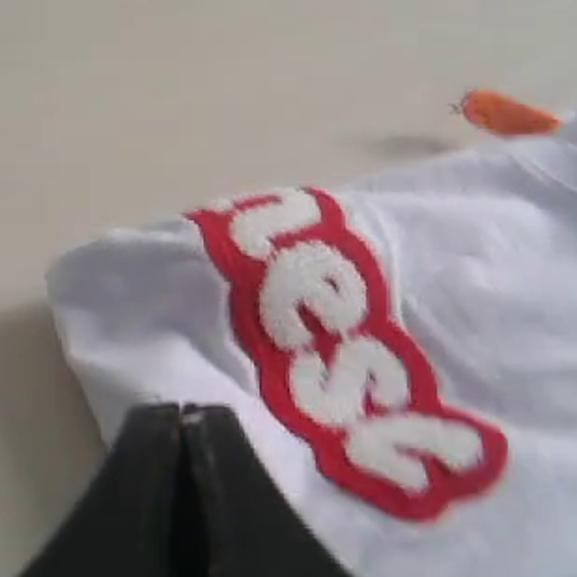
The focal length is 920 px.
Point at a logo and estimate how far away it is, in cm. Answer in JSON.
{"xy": [348, 379], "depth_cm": 35.3}
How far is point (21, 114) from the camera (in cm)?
46.9
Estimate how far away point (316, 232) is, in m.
0.364
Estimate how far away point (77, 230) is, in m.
0.422
